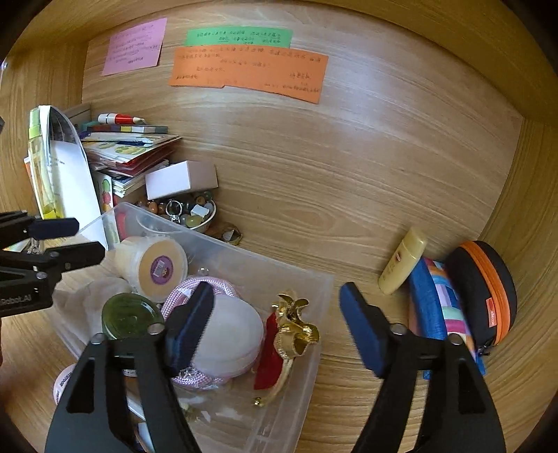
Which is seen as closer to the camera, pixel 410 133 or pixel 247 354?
pixel 247 354

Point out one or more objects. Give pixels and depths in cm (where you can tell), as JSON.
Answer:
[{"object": "bead bowl", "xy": [185, 216], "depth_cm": 24.8}, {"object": "yellow tube", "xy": [401, 260], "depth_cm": 25.3}, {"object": "black-orange case", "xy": [484, 289]}, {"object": "clear plastic bin", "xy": [314, 279]}, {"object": "colourful blue pouch", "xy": [439, 306], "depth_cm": 18.5}]

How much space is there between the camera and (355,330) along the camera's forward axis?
86 millimetres

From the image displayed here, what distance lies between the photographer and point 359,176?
0.255 meters

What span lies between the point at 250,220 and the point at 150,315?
0.731ft

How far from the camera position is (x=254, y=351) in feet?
0.444

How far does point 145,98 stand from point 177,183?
17.7cm

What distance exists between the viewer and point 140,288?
160 millimetres

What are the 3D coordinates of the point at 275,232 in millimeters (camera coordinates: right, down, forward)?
(0, 2, 321)

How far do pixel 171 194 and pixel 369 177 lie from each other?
0.248 meters

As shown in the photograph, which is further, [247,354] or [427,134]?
[427,134]

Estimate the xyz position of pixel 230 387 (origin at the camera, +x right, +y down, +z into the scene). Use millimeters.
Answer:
(-40, 138, 150)

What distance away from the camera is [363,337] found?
0.252ft

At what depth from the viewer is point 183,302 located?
0.604 feet

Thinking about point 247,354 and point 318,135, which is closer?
point 247,354

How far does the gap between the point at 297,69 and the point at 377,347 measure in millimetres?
268

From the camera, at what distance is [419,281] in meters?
0.234

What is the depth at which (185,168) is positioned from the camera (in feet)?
0.719
